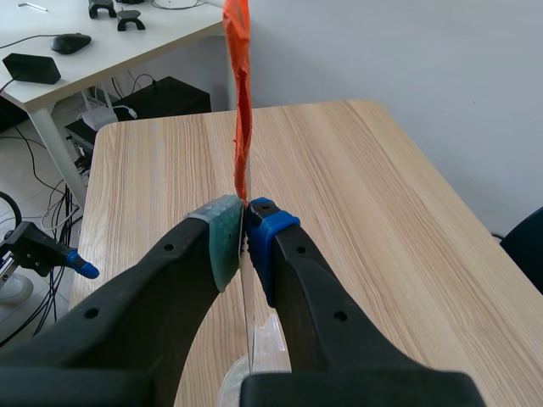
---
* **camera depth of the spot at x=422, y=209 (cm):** 53.5
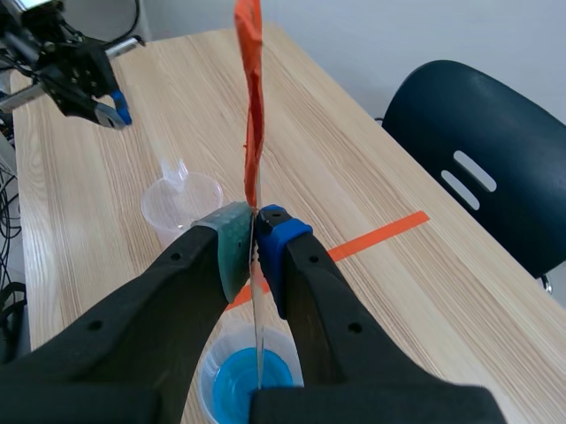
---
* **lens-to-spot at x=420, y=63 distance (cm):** 92.7
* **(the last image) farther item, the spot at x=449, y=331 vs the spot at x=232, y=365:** spot at x=449, y=331
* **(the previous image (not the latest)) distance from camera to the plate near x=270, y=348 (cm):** 37.8
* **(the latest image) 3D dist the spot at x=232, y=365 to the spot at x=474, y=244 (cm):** 37.2
